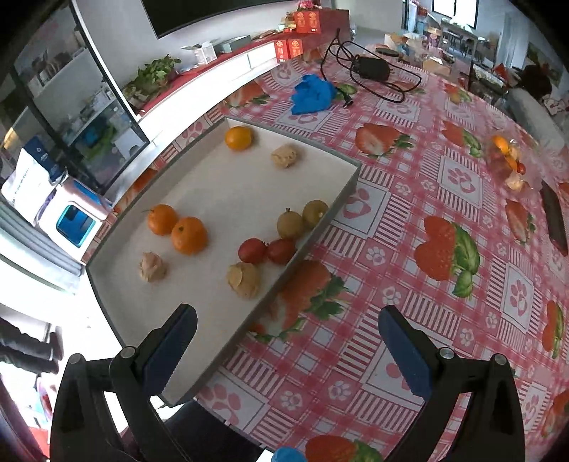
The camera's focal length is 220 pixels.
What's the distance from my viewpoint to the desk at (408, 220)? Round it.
The depth is 21cm.

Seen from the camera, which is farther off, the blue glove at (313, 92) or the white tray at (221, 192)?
The blue glove, it's more distant.

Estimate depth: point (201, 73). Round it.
Somewhere near 117cm.

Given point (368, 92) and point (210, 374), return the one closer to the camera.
Point (210, 374), it seems.

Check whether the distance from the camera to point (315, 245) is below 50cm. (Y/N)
Y

